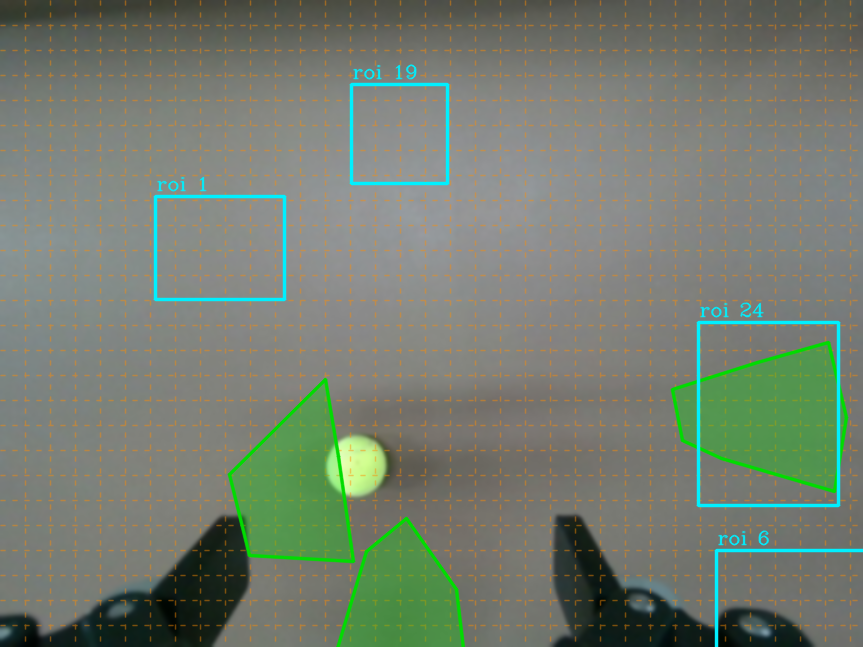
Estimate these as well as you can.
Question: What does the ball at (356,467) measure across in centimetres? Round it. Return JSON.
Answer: {"answer_cm": 7}

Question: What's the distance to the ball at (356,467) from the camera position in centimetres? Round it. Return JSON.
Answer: {"answer_cm": 56}

